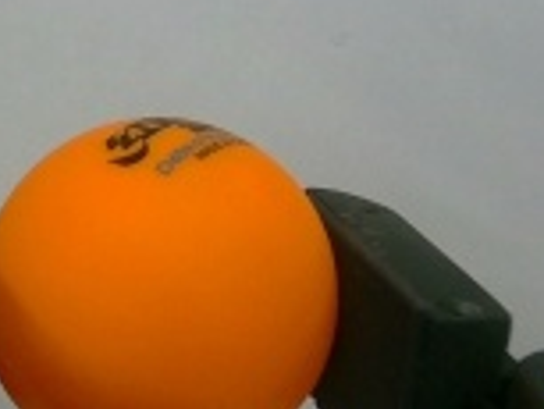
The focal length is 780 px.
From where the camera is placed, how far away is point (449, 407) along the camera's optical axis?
8.1cm

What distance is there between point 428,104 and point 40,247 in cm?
13.6

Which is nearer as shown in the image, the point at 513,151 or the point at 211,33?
the point at 513,151

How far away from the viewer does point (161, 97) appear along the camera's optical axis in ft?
0.677

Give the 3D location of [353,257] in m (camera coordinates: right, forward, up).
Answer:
(0.009, 0.093, -0.006)

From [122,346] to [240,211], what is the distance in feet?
0.064

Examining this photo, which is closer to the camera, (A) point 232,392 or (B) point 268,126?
(A) point 232,392

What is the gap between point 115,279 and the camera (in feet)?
0.258

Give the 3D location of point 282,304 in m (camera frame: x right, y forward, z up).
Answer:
(0.001, 0.085, -0.011)

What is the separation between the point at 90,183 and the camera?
3.33 inches

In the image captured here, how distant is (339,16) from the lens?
0.216 m

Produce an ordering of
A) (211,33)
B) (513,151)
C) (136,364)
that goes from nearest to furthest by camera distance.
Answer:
1. (136,364)
2. (513,151)
3. (211,33)

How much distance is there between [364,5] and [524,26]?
0.126ft

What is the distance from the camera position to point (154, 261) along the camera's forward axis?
8.0 cm

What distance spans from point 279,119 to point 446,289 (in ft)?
0.397

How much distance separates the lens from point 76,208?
83 mm

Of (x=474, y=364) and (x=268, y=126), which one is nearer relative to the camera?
(x=474, y=364)

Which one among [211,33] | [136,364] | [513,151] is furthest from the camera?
[211,33]

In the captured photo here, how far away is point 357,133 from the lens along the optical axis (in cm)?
19.7

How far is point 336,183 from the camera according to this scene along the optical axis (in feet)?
0.623

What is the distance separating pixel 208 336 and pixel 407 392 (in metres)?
0.020

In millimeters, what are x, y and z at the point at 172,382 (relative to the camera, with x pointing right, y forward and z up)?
(-10, 79, -18)

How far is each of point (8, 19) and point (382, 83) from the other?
0.361 ft
